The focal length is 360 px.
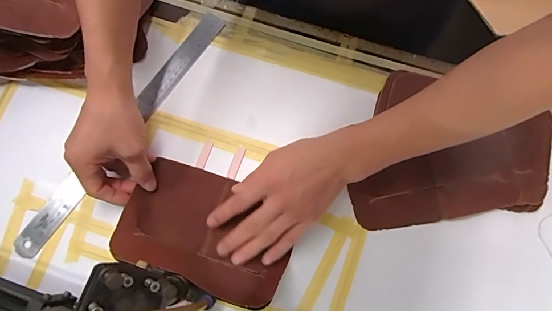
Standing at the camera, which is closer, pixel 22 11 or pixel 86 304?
pixel 86 304

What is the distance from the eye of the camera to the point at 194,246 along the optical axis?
1.338 feet

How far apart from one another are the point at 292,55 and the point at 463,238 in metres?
0.31

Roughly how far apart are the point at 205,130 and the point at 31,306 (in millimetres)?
252

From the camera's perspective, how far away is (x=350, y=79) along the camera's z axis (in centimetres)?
46.4

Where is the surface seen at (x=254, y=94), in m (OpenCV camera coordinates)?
(-0.028, -0.078, 0.461)

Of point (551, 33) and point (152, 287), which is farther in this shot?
point (551, 33)

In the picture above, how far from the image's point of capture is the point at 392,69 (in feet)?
1.52

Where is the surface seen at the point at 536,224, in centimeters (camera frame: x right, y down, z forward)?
(30.0, 7.9, 40.3)

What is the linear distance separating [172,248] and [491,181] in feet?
1.24

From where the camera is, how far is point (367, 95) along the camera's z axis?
1.494ft

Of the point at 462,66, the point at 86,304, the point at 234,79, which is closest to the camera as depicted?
the point at 86,304

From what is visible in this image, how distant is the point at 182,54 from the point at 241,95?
98mm

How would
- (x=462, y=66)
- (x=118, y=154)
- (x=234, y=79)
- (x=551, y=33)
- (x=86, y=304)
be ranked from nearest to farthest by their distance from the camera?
1. (x=86, y=304)
2. (x=551, y=33)
3. (x=462, y=66)
4. (x=118, y=154)
5. (x=234, y=79)

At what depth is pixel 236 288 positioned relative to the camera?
1.264 ft

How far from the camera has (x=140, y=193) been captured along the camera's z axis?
41.2 cm

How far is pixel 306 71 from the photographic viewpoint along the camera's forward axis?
47.0 cm

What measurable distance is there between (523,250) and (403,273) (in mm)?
139

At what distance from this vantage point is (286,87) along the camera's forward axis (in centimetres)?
46.4

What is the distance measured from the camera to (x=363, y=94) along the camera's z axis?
0.46 meters

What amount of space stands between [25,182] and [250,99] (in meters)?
0.29

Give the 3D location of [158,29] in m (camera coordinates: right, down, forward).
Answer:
(-0.157, -0.168, 0.485)

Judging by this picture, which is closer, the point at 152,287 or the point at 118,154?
the point at 152,287
